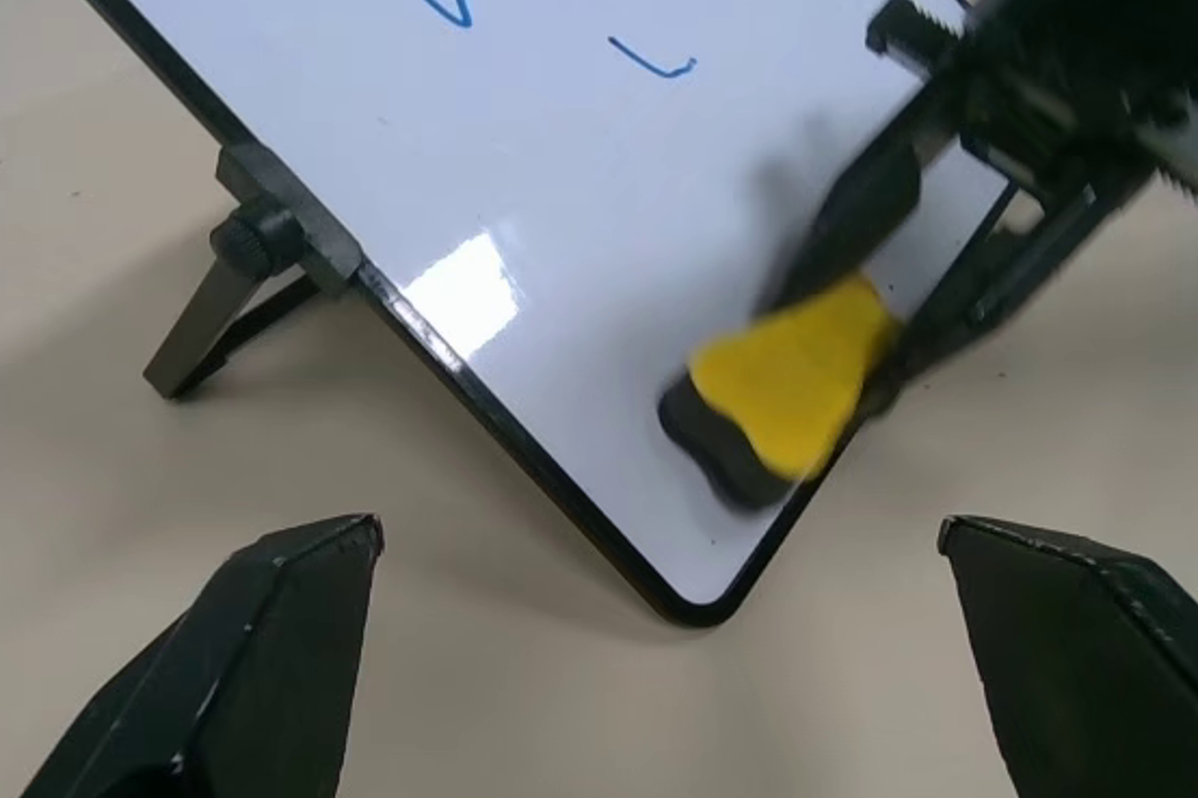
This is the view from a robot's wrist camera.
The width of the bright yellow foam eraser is 3 centimeters.
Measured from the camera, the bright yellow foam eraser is 18 centimeters away.
